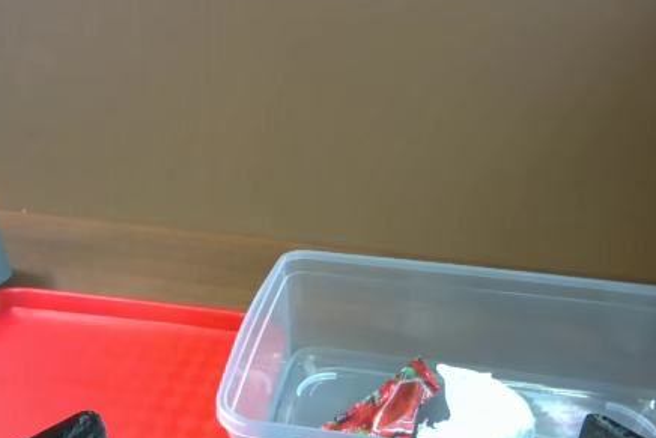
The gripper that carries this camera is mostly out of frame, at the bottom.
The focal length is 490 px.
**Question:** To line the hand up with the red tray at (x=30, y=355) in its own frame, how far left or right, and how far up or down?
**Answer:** Left: 24.7 cm, then down: 15.8 cm

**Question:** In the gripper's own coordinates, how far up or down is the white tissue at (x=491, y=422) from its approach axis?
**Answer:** Down: 15.0 cm

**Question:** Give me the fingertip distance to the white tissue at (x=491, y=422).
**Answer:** Approximately 24.1 cm

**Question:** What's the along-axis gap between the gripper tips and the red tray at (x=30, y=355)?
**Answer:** Approximately 24.2 cm

